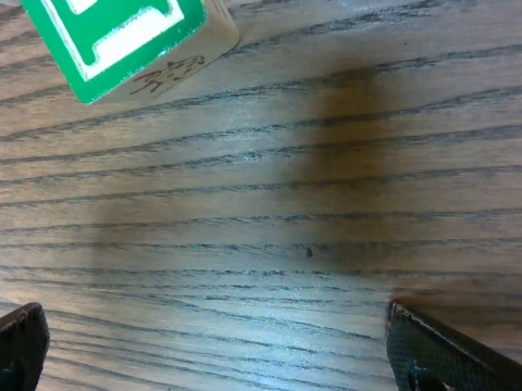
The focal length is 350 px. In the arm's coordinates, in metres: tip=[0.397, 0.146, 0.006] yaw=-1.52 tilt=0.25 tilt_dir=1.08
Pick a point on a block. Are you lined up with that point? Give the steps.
Block: at (129, 45)
Going straight down, the gripper lands at: (225, 293)
Offset right in the picture ≈ -0.012 m
Offset up in the picture ≈ 0.069 m
Picture right, in the arm's axes = (cos(yaw), sin(yaw)) = (cos(-1.52), sin(-1.52)) = (0.051, -0.999)
Picture up, in the arm's axes = (-sin(yaw), cos(yaw)) = (0.999, 0.051)
Move = offset right × picture right + offset up × picture up = -0.012 × (0.051, -0.999) + 0.069 × (0.999, 0.051) = (0.068, 0.016) m
New position = tip + move = (0.397, 0.146) + (0.068, 0.016) = (0.465, 0.162) m
Length of the move = √(0.068² + 0.016²) = 0.070 m
Lined up (within 0.02 m)? 0.070 ≥ 0.02, so no
